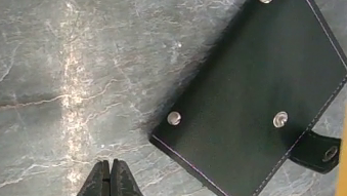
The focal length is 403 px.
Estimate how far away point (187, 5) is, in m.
0.19
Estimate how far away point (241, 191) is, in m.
0.22
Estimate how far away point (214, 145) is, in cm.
20.0
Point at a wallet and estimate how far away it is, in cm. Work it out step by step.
Position in the image: (248, 114)
Opposite edges: (212, 191), (330, 29)
Size in the image = sqrt((330 - 212)^2 + (191 - 29)^2) = 200 px
Real size ≈ 10.4 cm
Depth = focal length * real size / size in the image = 403 * 10.4 / 200 = 21.0 cm
